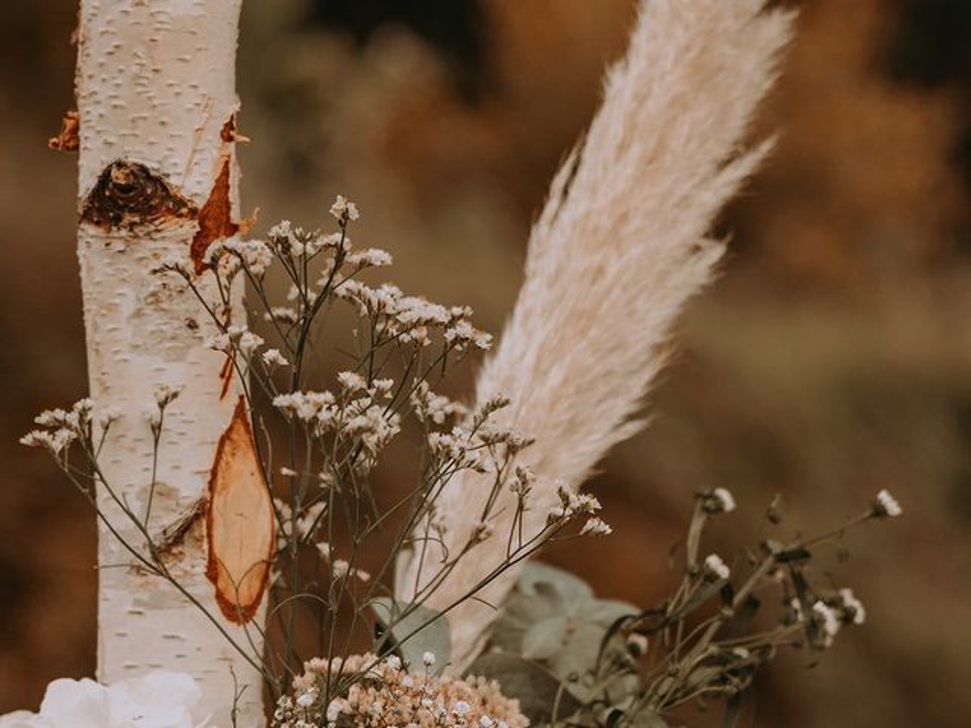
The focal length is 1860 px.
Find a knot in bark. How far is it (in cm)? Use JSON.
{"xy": [134, 199], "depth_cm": 83.8}
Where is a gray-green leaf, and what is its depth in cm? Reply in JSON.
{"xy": [527, 686], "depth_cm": 90.6}
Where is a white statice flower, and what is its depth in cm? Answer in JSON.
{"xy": [308, 407], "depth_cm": 73.7}
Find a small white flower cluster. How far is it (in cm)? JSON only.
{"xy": [413, 316], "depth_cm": 78.0}
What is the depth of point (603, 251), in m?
0.957
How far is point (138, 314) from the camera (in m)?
0.839
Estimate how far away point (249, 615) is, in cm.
85.2
